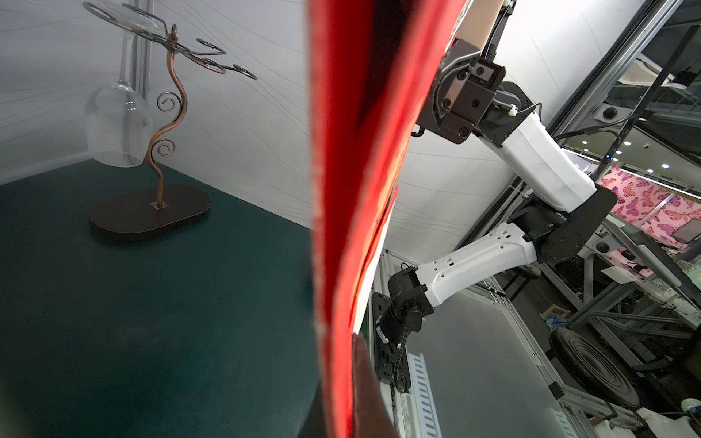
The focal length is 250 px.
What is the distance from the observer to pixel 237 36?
57.9 centimetres

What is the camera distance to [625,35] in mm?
531

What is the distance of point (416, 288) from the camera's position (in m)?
0.459

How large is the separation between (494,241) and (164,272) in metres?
0.590

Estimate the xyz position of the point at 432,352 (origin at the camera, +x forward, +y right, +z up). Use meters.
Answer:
(0.548, 0.193, -0.295)

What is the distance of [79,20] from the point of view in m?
0.463

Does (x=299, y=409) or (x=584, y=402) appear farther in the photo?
(x=584, y=402)

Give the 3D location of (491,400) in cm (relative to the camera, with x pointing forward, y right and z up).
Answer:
(51.1, 30.2, -37.0)

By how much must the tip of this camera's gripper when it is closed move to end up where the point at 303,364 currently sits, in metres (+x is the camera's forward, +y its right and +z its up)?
(0.311, -0.071, -0.186)

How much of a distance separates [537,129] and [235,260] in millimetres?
555

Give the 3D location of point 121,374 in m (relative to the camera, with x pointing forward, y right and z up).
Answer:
(0.301, -0.276, -0.188)

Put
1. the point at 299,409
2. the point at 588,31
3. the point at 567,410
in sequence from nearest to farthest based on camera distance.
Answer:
the point at 299,409 < the point at 588,31 < the point at 567,410

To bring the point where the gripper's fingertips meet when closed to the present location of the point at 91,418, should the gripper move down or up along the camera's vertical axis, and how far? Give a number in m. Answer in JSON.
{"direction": "down", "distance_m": 0.159}

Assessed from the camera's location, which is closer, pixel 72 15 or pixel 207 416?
pixel 207 416

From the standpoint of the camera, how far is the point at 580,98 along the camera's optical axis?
0.579 meters

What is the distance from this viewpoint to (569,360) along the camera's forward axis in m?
1.052

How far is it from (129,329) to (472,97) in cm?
50.2

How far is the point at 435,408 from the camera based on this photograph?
0.444 metres

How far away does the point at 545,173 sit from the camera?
0.351 m

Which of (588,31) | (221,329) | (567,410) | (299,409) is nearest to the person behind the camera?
(299,409)

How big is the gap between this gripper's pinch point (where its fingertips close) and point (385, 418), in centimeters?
3.7

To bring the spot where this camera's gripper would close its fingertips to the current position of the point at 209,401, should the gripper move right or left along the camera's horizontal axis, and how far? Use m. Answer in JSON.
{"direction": "left", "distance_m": 0.177}

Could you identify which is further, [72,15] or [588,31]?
[588,31]

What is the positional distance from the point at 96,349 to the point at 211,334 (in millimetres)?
129

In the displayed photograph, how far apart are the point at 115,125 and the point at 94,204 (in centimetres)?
22.8

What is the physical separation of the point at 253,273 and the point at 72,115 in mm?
494

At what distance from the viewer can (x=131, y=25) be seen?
0.282 m
